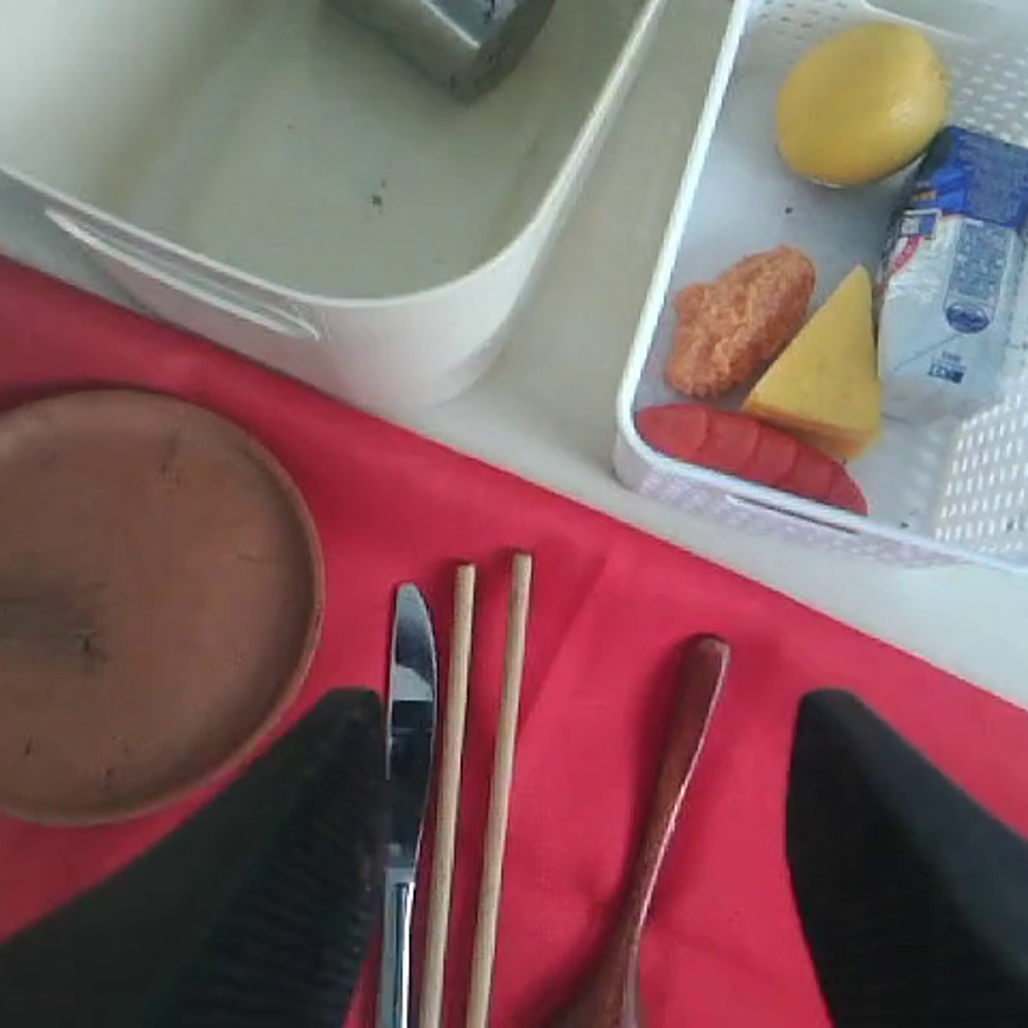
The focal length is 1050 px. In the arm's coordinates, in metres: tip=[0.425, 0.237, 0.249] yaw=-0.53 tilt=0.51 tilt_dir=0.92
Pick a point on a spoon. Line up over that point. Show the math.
Spoon: at (611, 996)
Going straight down, the gripper lands at: (524, 676)
Gap right in the picture ~ 0.031 m
Gap up in the picture ~ -0.105 m
Picture right, in the arm's axes = (cos(yaw), sin(yaw)) = (cos(-0.53), sin(-0.53)) = (0.863, -0.506)
Picture up, in the arm's axes = (-sin(yaw), cos(yaw)) = (0.506, 0.863)
Move = gap right * picture right + gap up * picture up = 0.031 * (0.863, -0.506) + (-0.105) * (0.506, 0.863) = (-0.026, -0.106) m
Target = tip + move = (0.425, 0.237) + (-0.026, -0.106) = (0.399, 0.131) m
Distance to move = sqrt((-0.026)**2 + (-0.106)**2) = 0.109 m
Already lined up (within 0.02 m)? 0.109 >= 0.02, so no
